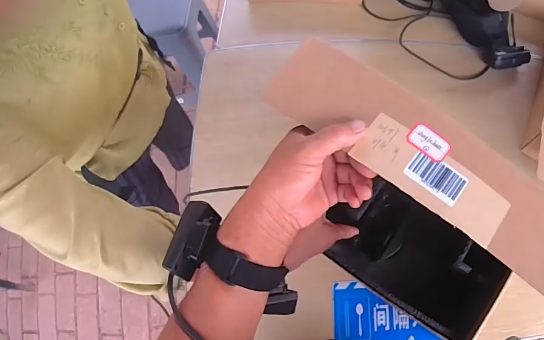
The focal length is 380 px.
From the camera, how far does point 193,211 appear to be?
0.34m

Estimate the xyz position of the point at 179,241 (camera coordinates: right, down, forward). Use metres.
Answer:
(-0.082, 0.060, 0.321)

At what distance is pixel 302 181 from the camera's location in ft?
1.00

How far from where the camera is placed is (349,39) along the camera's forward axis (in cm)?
73.9

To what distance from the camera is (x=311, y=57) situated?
34.6 cm

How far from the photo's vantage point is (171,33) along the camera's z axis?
1226mm

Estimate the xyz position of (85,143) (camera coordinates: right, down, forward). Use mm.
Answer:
(-281, -51, 516)

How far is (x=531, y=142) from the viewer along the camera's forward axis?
0.58m

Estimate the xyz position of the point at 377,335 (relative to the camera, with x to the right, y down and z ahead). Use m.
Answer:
(0.160, 0.256, 0.526)

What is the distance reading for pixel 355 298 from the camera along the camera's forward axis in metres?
0.55

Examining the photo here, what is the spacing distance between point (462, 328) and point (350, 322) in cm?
17.6

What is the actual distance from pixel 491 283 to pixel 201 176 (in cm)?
50.8

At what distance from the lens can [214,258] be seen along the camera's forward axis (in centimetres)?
30.5

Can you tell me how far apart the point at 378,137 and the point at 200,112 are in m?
0.47

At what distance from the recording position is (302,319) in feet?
2.10
